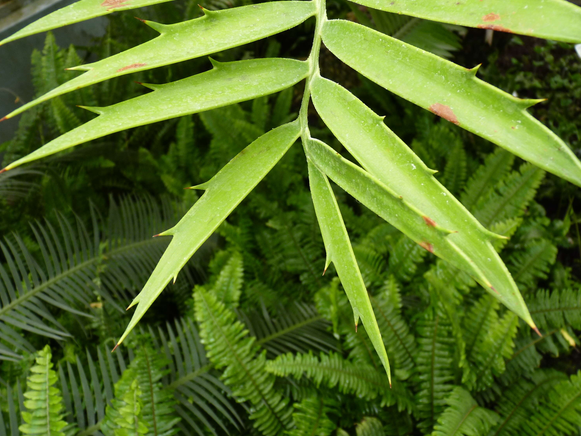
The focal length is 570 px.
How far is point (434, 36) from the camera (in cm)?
78.0
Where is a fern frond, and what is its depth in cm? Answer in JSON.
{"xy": [241, 363], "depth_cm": 62.7}
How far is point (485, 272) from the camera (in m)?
0.24
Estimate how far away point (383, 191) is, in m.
0.26
